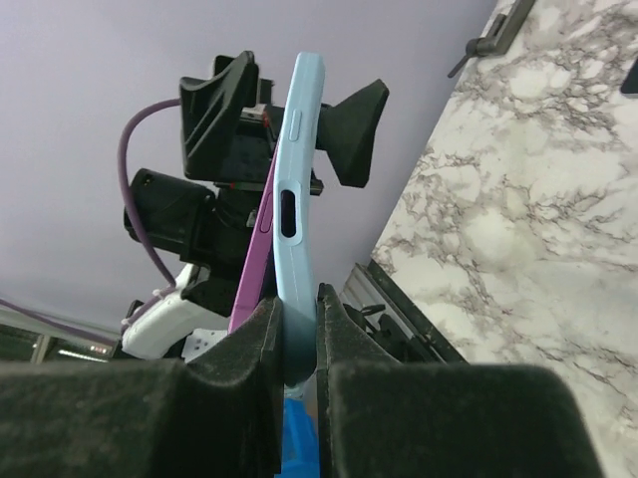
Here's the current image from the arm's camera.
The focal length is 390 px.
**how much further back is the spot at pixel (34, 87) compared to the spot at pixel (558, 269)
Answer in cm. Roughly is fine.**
I'd say 22 cm.

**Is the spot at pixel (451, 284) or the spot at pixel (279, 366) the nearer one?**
Looks like the spot at pixel (279, 366).

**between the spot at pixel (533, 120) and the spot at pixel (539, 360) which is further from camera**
The spot at pixel (533, 120) is the more distant one.

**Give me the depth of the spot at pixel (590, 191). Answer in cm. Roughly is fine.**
It's roughly 39 cm from the lens.

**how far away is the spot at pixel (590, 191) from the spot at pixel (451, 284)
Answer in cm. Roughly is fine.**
20 cm

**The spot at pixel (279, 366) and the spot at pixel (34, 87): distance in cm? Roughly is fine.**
Close to 74 cm.

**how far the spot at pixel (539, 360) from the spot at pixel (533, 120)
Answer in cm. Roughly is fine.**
It's about 30 cm.

